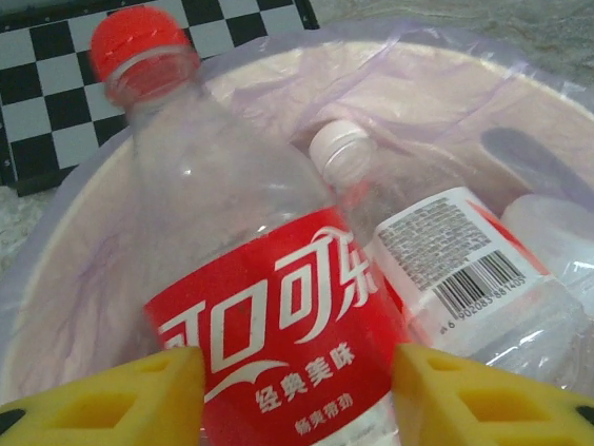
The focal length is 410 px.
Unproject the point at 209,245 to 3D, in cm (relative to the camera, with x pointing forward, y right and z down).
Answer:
(10.3, -2.2, 0.5)

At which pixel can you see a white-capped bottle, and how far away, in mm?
[443, 255], 146 mm

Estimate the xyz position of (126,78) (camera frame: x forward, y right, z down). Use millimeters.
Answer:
(128, -54, -46)

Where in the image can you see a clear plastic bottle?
(264, 309)

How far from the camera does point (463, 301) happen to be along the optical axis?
136 mm

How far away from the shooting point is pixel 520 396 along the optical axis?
0.07 m

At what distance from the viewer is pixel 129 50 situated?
5.04 inches

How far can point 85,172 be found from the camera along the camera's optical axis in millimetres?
141

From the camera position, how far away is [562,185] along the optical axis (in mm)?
189

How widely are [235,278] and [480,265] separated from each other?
3.50 inches

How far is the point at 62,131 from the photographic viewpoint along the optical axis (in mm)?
397

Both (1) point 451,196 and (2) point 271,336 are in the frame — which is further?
(1) point 451,196

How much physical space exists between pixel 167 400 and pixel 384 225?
0.357 feet

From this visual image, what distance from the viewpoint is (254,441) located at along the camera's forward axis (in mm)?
95

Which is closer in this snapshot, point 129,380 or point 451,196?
point 129,380

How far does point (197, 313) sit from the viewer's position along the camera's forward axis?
0.320ft

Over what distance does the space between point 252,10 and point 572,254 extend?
40.2cm

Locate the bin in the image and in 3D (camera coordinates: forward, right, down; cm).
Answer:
(65,233), at (13.6, -7.7, 0.4)

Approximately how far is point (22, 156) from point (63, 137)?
4.1cm

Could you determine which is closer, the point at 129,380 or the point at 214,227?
the point at 129,380
